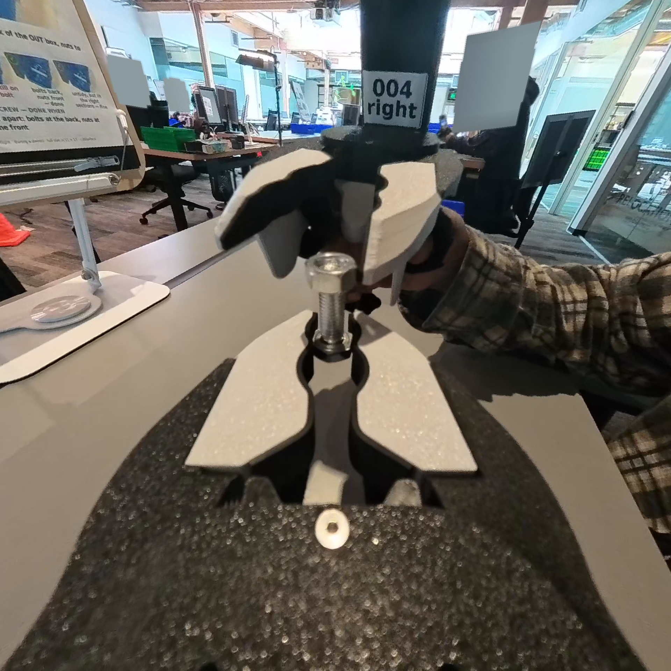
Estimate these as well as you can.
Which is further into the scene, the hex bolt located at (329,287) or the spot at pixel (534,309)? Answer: The spot at pixel (534,309).
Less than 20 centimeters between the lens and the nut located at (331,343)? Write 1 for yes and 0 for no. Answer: 1
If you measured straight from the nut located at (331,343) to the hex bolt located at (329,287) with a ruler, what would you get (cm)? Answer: 2.7 centimeters.
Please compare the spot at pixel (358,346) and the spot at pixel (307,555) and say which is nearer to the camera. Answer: The spot at pixel (307,555).
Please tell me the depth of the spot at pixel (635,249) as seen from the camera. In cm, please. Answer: 280.6 centimeters.
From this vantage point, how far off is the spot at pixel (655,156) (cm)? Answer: 283.9 centimeters.
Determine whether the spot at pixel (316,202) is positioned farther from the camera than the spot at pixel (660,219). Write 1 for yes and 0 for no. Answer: 0
